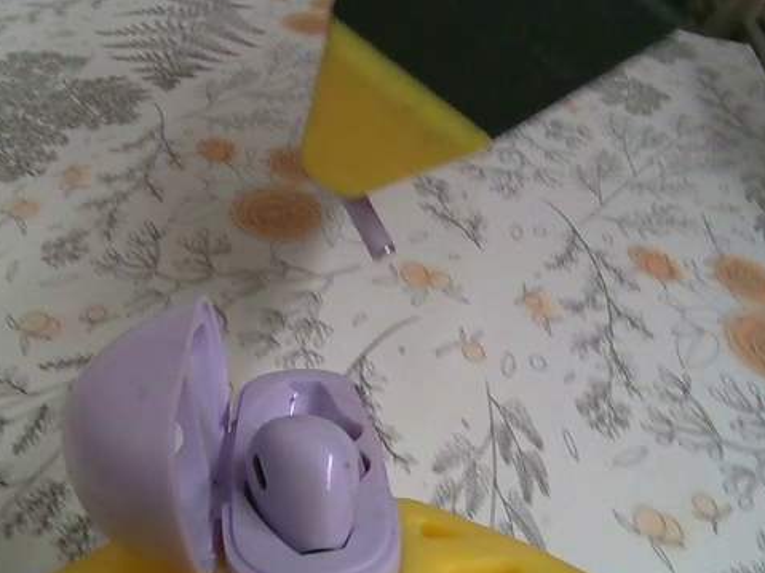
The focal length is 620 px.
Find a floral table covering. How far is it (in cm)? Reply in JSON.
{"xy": [45, 120], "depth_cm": 30.6}
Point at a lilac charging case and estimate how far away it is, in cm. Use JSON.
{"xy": [158, 439], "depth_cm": 6.0}
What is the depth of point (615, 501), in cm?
18.1
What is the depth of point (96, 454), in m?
0.06
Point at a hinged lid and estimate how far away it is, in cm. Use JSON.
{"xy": [147, 404], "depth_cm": 6.4}
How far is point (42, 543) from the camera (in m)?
0.16
